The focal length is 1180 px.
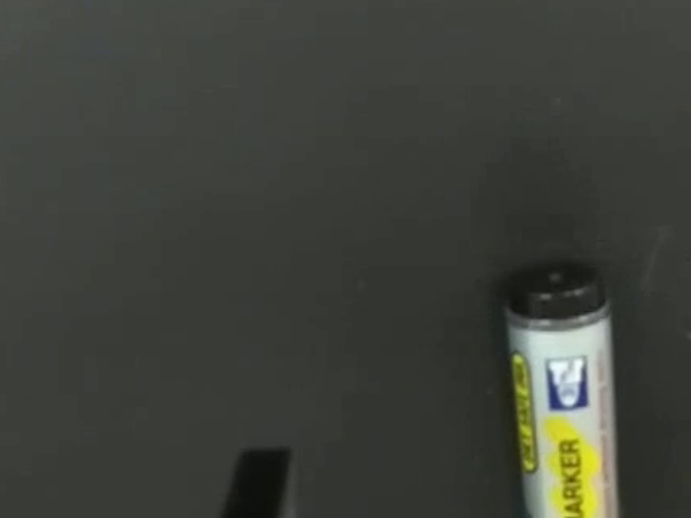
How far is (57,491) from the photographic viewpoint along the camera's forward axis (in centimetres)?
23.7

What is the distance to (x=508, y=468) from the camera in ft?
0.78

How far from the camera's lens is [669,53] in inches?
8.36

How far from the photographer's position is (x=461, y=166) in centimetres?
21.8

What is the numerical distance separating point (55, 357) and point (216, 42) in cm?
6.8

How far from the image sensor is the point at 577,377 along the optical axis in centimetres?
21.0

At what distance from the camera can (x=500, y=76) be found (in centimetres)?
21.3

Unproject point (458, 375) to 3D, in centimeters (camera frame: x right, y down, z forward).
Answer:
(2.2, 2.3, 23.0)

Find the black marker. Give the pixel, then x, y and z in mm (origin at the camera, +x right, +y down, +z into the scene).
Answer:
(569, 501), at (42, 46, 218)

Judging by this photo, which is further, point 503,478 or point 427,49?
point 503,478

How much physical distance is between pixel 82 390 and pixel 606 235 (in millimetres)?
105

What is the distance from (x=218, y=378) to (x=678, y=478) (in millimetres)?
96

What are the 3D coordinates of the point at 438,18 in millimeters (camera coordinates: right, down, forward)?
(17, -42, 211)

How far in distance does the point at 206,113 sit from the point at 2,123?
1.42 inches

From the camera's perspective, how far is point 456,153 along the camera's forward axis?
21.7cm

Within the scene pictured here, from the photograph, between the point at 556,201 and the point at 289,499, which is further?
the point at 556,201

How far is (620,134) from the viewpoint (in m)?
0.22

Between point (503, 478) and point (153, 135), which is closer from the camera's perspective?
point (153, 135)
